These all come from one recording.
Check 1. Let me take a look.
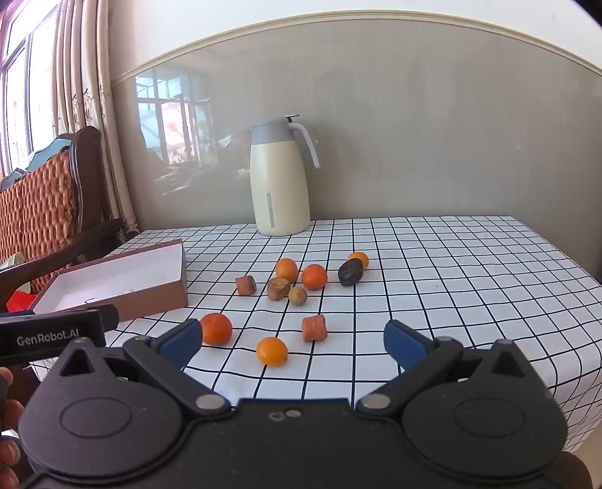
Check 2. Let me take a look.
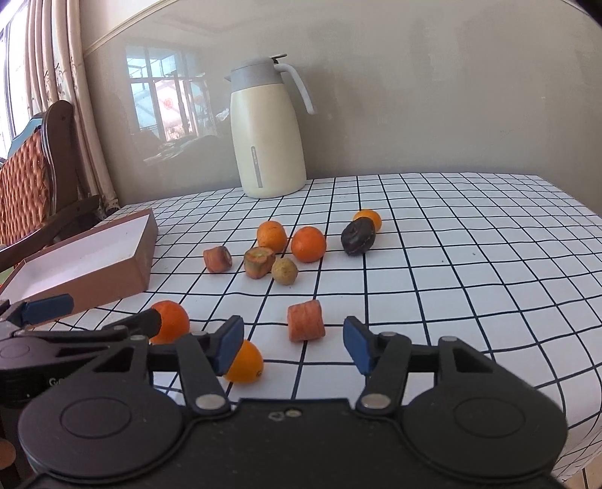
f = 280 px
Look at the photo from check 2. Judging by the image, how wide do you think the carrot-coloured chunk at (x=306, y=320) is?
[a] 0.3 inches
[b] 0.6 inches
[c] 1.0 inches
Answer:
[c] 1.0 inches
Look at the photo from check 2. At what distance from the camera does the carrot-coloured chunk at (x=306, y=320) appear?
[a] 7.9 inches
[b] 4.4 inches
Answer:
[a] 7.9 inches
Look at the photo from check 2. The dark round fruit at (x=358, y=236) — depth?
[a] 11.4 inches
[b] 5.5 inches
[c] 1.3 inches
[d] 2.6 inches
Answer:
[a] 11.4 inches
